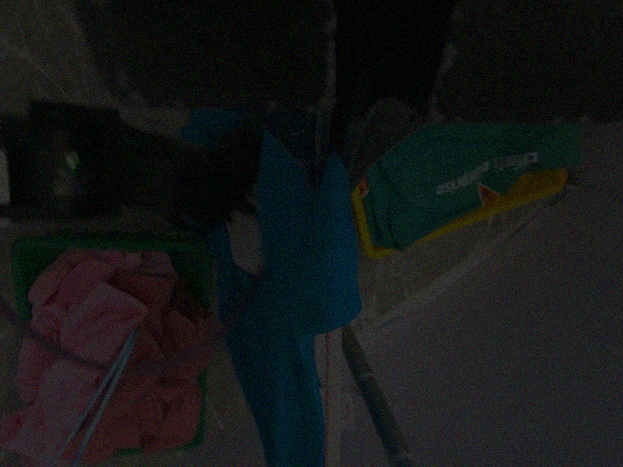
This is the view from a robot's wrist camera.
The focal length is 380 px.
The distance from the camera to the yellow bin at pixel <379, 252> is sixty centimetres.
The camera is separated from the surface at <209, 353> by fifty-six centimetres.
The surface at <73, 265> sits fifty-three centimetres from the camera.
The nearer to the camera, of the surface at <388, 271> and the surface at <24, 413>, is the surface at <24, 413>.
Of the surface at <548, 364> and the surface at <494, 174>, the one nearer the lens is the surface at <548, 364>.
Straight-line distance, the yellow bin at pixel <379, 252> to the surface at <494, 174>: twenty-four centimetres.
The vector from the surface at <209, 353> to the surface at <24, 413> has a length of twenty-six centimetres.
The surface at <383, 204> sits fifty-seven centimetres from the camera.
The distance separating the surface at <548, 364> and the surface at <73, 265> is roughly sixty-seven centimetres.
